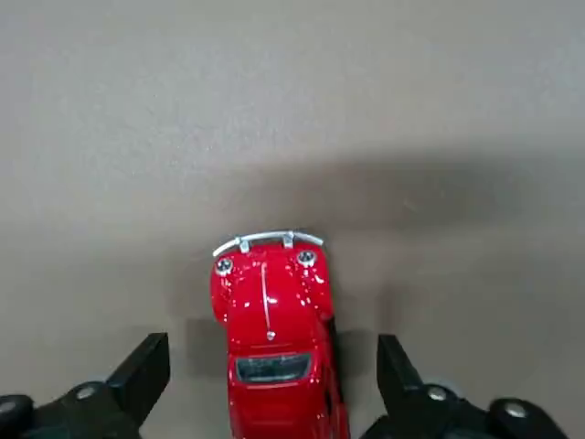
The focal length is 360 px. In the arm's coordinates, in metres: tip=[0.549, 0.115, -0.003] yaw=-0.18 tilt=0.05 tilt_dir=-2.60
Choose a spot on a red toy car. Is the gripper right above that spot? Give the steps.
Red toy car: pixel (272, 329)
Spot straight below the gripper: (275, 339)
Error right in the picture: about 0.003 m
Error up in the picture: about 0.020 m
Picture right, in the arm's axes = (cos(yaw), sin(yaw)) = (cos(-0.18), sin(-0.18)) = (0.984, -0.179)
Picture up, in the arm's axes = (-sin(yaw), cos(yaw)) = (0.179, 0.984)
Move = error right * picture right + error up * picture up = 0.003 * (0.984, -0.179) + 0.020 * (0.179, 0.984) = (0.007, 0.019) m
Goal = tip + move = (0.549, 0.115) + (0.007, 0.019) = (0.556, 0.134) m
Length of the move = sqrt(0.007^2 + 0.019^2) = 0.02025 m
Lined up (within 0.02 m)? 0.02025 >= 0.02, so no
